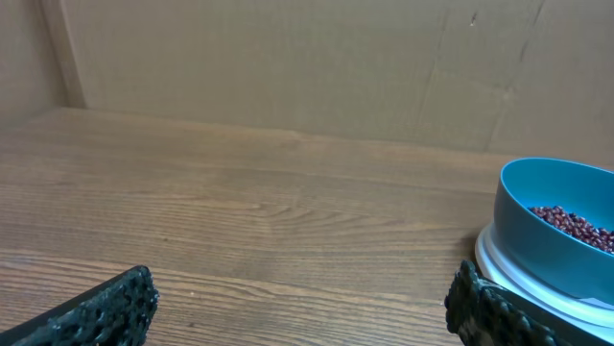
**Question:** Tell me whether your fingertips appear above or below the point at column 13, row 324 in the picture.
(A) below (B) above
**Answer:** (B)

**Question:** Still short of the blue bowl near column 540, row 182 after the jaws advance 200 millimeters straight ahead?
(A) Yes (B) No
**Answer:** (A)

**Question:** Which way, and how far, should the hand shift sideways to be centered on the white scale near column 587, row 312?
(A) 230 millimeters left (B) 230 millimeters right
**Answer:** (B)

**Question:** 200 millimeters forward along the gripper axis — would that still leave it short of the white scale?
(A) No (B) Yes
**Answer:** (A)

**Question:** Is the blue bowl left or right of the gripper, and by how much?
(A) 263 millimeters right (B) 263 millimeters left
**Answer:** (A)

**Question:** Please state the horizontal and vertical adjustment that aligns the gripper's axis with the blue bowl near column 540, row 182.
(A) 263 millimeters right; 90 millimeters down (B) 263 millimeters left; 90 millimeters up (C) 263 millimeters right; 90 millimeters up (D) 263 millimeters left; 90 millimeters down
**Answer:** (A)

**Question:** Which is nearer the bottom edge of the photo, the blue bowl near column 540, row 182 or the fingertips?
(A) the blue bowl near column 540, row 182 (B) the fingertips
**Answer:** (B)

